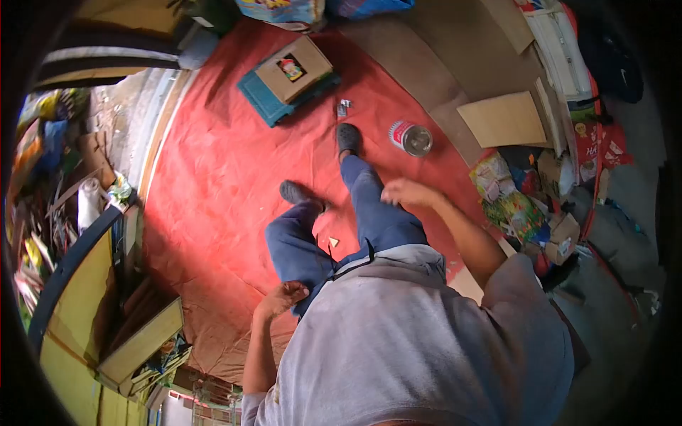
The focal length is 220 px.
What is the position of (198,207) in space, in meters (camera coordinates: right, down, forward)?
(-0.874, -0.050, 1.151)

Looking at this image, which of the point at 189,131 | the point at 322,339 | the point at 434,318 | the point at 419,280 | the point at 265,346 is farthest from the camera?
the point at 189,131

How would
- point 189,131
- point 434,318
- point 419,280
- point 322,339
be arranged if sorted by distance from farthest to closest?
point 189,131
point 419,280
point 322,339
point 434,318

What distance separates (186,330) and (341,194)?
223.3 cm

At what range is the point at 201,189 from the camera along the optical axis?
1.095 m

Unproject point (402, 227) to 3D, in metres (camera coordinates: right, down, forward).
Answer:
(0.157, 0.028, 0.539)

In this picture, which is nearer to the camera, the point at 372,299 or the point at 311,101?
the point at 372,299

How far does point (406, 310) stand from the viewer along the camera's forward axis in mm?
238

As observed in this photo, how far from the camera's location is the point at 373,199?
0.633 metres

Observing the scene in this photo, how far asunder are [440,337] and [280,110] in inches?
39.58

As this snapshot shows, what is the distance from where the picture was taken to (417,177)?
1327mm

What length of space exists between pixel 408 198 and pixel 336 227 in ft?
3.053

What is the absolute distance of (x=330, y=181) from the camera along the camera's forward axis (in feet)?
3.990

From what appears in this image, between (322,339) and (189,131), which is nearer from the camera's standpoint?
(322,339)

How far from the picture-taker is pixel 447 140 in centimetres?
118.9

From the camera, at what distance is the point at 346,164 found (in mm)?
994

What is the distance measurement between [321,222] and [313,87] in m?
0.787

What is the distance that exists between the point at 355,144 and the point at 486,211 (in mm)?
1170

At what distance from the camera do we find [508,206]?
106.8 cm

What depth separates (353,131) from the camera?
108.1 cm

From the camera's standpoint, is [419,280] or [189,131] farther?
[189,131]

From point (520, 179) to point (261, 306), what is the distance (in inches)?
68.14

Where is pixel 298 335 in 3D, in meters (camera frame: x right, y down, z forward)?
(-0.066, 0.188, 0.302)
